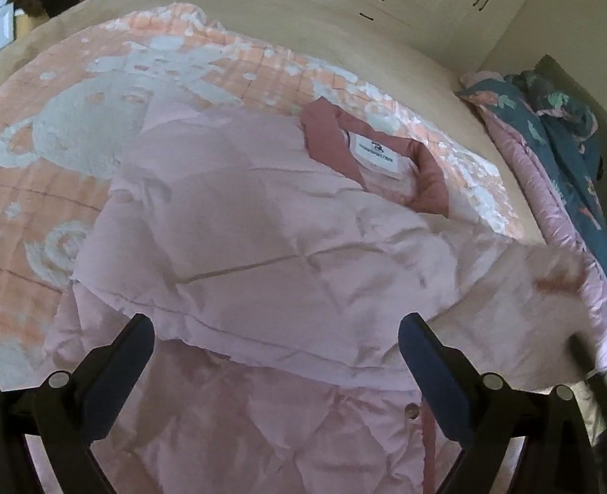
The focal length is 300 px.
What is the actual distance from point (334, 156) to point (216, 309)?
23.0 cm

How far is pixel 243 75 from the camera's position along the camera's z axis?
1.347ft

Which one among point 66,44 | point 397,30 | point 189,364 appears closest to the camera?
point 189,364

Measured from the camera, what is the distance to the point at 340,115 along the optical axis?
38.7 centimetres

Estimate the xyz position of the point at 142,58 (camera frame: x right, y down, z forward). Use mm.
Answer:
(-232, -279, 333)

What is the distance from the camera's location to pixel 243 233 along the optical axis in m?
0.181

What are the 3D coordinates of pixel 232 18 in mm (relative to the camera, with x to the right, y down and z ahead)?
(-160, -556, 562)

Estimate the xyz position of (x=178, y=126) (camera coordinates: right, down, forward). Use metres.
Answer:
(-0.096, -0.094, 0.207)

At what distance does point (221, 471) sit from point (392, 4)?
2719 mm

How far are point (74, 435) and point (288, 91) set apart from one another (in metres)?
0.485

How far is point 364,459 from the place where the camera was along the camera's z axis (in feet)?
0.581

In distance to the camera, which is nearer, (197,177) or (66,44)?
(197,177)

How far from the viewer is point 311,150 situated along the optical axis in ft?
1.039

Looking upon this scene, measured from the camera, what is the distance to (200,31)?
409 mm

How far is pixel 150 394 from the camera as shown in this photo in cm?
14.5

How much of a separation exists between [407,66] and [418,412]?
44.32 inches

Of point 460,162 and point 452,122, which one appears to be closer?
point 460,162

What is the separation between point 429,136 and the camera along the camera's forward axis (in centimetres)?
55.1

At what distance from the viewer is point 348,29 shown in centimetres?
93.4

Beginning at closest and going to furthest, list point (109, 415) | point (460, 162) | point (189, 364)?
point (109, 415)
point (189, 364)
point (460, 162)

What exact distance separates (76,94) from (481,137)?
1.096 metres

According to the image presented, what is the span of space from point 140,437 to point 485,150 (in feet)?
3.357

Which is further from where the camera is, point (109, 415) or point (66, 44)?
point (66, 44)
